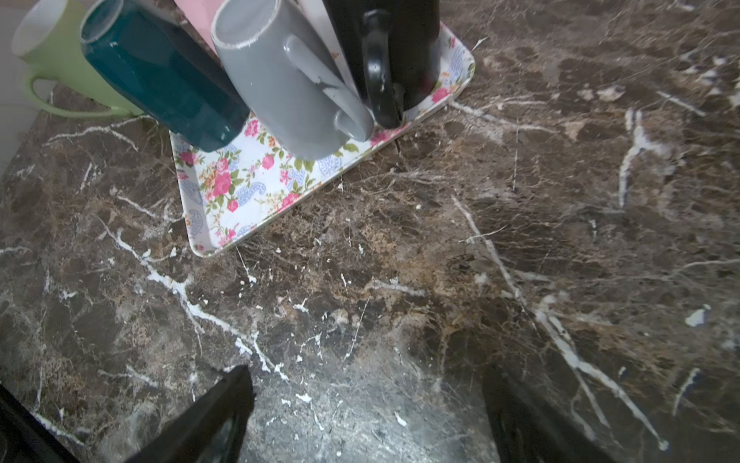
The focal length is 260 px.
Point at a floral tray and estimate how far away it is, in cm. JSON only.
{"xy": [245, 182], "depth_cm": 26.4}
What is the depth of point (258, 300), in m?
0.23
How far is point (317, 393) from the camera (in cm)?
19.3
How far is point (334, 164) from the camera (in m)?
0.24
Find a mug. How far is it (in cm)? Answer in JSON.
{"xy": [273, 53], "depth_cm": 16.1}
